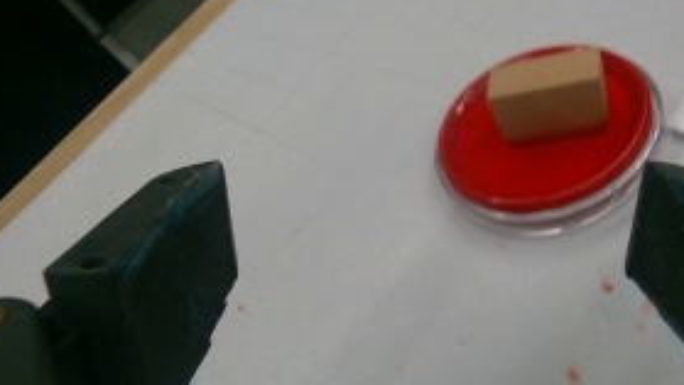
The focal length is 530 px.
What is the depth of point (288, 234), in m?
0.234
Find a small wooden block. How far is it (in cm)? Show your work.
Location: (547, 89)
Edges: (489, 105), (603, 87)
Apparent size = sqrt((603 - 489)^2 + (105 - 87)^2) = 115 px
Physical size ≈ 3.5 cm
Depth = focal length * physical size / apparent size = 530 * 3.5 / 115 = 16.1 cm
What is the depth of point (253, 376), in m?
0.198
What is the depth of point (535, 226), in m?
0.177
